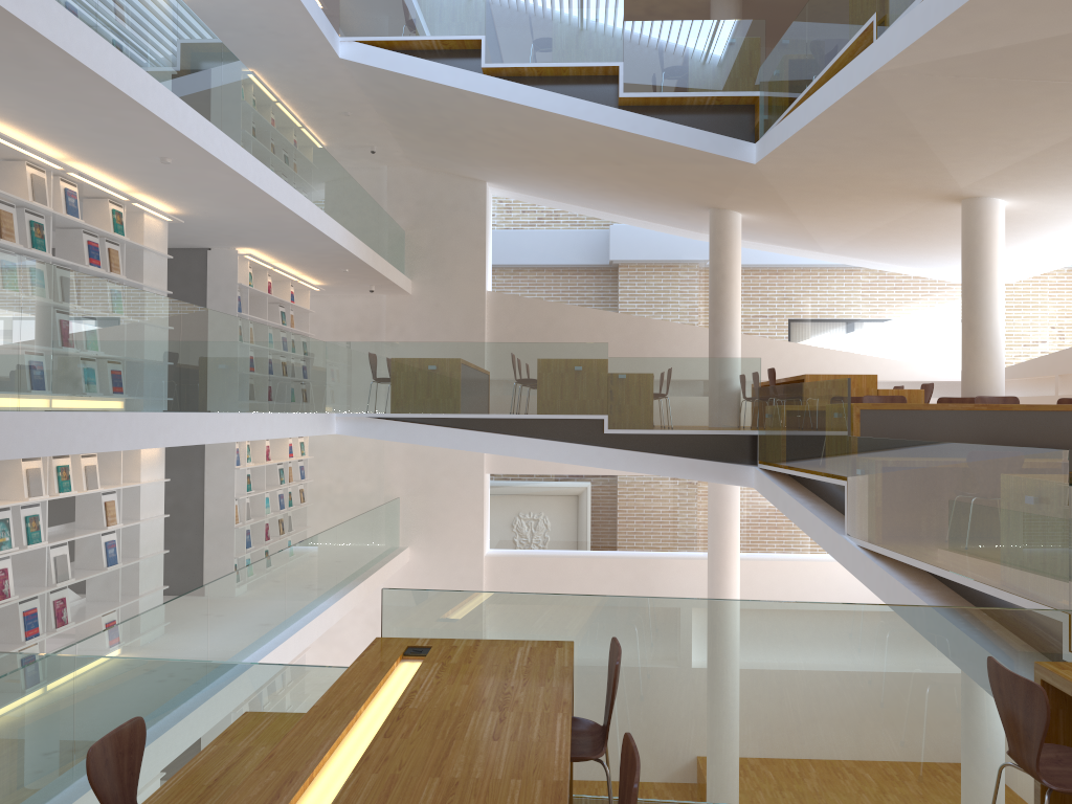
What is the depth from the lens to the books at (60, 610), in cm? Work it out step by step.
Opposite edges: (59, 598), (62, 626)
Actual size parallel to the image plane ≈ 21.4 cm
Apparent size = √((62 - 59)² + (626 - 598)²) = 28 px
Focal length ≈ 930 px
Distance = focal length · actual size / apparent size = 930 · 21.4 / 28 = 710.8 cm
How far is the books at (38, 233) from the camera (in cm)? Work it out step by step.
Opposite edges: (36, 220), (39, 250)
Actual size parallel to the image plane ≈ 21.5 cm
Apparent size = √((39 - 36)² + (250 - 220)²) = 30 px
Distance = focal length · actual size / apparent size = 930 · 21.5 / 30 = 666.5 cm
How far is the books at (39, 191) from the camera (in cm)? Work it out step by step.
Opposite edges: (37, 174), (40, 203)
Actual size parallel to the image plane ≈ 20.6 cm
Apparent size = √((40 - 37)² + (203 - 174)²) = 29 px
Distance = focal length · actual size / apparent size = 930 · 20.6 / 29 = 660.6 cm
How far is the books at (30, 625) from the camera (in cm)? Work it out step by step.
Opposite edges: (29, 608), (32, 639)
Actual size parallel to the image plane ≈ 21.4 cm
Apparent size = √((32 - 29)² + (639 - 608)²) = 31 px
Distance = focal length · actual size / apparent size = 930 · 21.4 / 31 = 642.0 cm
